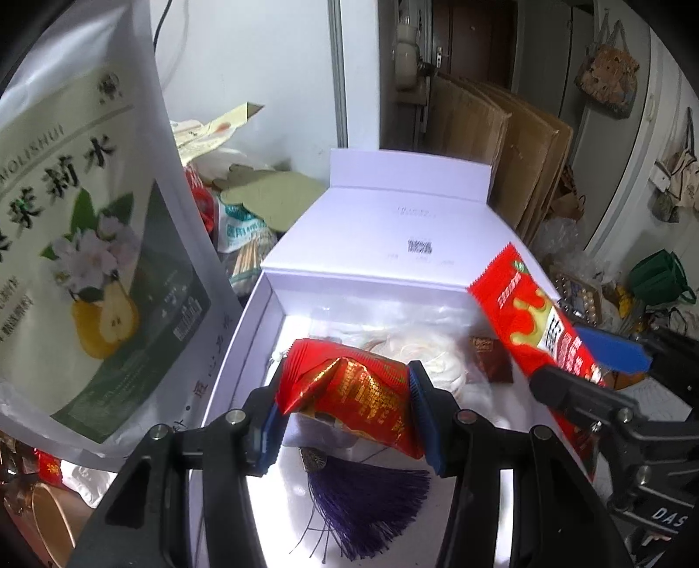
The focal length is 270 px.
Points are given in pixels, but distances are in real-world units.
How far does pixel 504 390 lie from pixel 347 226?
191 mm

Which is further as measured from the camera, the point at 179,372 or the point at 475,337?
the point at 475,337

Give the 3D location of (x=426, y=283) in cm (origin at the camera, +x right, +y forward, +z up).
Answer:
(5.1, 16.9, 0.8)

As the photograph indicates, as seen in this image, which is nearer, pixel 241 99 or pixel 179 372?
pixel 179 372

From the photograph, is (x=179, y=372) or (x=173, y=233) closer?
(x=173, y=233)

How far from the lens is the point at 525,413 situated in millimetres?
159

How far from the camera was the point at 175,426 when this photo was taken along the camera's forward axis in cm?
14.3

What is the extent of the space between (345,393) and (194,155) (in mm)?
240

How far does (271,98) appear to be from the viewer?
0.908 feet

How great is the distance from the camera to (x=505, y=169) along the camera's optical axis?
381 mm

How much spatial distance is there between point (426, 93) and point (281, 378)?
1101 millimetres

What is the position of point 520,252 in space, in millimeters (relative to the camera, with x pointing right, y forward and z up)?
(157, 208, 40)

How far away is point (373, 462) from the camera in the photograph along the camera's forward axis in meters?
0.150

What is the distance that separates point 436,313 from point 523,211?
0.957ft

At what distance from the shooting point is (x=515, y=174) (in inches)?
13.75

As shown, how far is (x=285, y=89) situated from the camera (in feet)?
0.868

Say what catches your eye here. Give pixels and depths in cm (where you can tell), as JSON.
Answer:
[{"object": "crumpled red-and-gold foil packet", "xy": [349, 393], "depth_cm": 9.2}, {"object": "open white gift box", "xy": [245, 341], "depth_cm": 16.1}, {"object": "purple tassel", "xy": [367, 502], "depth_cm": 12.8}, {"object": "dark door", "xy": [472, 39]}, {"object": "small brown packet", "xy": [491, 365], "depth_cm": 17.9}, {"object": "silver pear-and-jasmine pouch", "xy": [78, 244]}]

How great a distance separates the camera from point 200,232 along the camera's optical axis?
14.1cm
